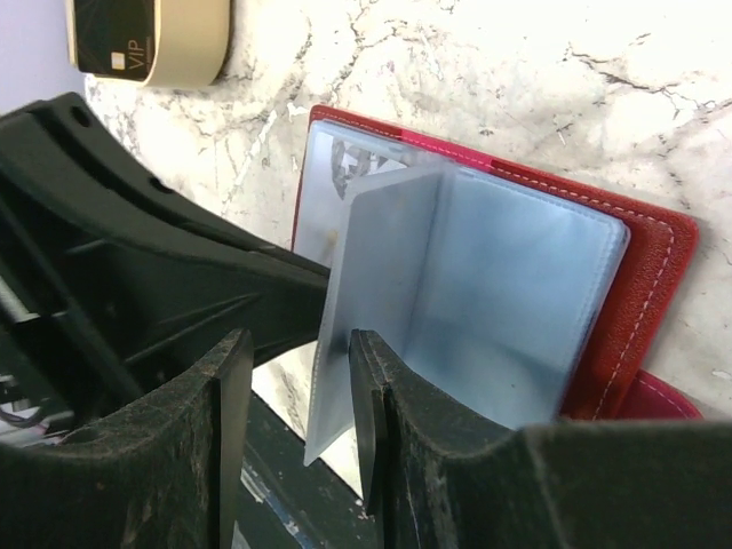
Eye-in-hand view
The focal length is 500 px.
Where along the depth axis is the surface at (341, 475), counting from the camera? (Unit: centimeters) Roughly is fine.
25 centimetres

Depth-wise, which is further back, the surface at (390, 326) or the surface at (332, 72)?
The surface at (332, 72)

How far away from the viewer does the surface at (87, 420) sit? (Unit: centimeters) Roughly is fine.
15 centimetres

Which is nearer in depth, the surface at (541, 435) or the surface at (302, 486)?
The surface at (541, 435)

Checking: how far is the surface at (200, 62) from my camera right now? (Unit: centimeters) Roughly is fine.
27 centimetres

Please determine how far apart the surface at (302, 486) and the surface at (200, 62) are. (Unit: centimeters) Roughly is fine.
25 centimetres

